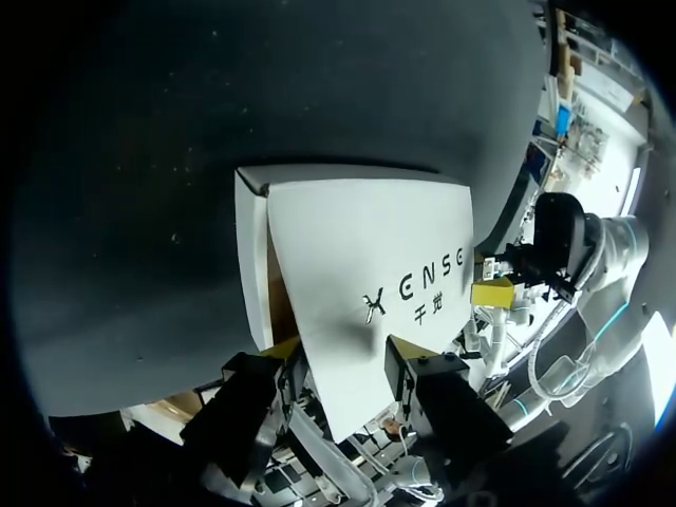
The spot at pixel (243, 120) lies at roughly 8cm from the camera.
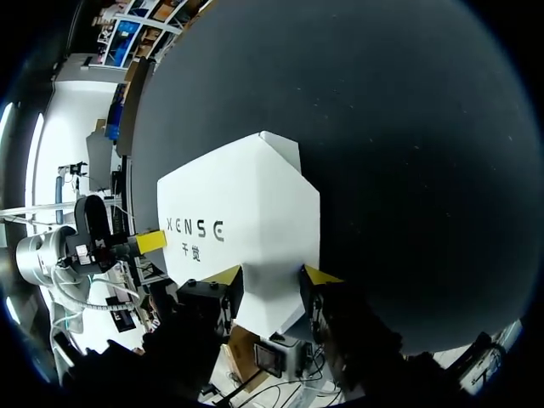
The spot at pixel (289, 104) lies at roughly 13cm from the camera.
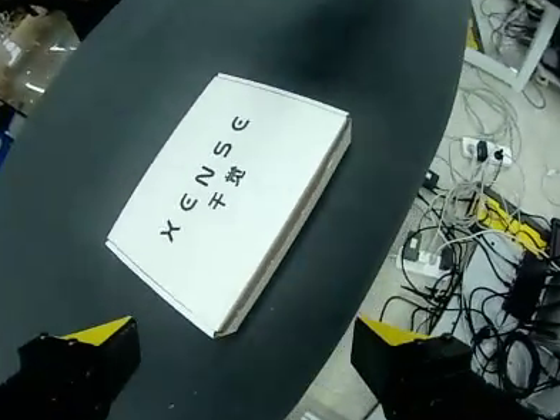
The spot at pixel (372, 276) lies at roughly 23cm from the camera.
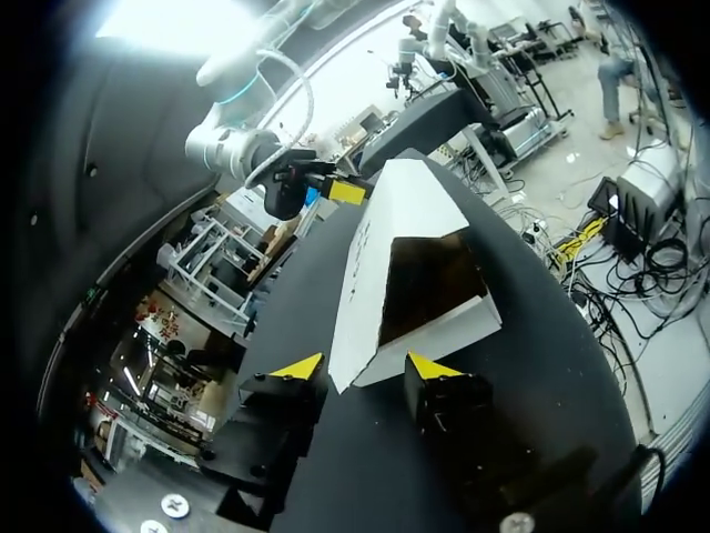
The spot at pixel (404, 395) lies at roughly 18cm from the camera.
